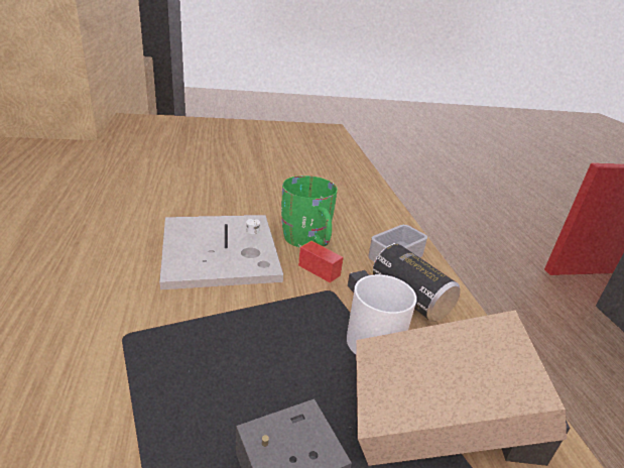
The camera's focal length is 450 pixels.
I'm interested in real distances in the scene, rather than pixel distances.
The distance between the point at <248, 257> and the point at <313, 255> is 111 millimetres.
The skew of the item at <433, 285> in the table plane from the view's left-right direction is 55 degrees.
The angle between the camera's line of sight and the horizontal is 30 degrees.
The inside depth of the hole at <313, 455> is 7 millimetres.
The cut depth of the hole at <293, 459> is 8 millimetres.
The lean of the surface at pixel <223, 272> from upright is 89 degrees.
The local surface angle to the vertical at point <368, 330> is 0 degrees.
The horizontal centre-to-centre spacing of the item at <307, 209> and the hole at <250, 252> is 124 millimetres.
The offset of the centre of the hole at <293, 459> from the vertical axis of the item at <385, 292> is 225 millimetres.
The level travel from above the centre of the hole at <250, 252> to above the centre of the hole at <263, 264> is 38 millimetres.
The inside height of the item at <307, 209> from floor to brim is 97 millimetres.
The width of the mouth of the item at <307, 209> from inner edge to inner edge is 91 millimetres.
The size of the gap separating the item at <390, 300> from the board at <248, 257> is 137 millimetres.
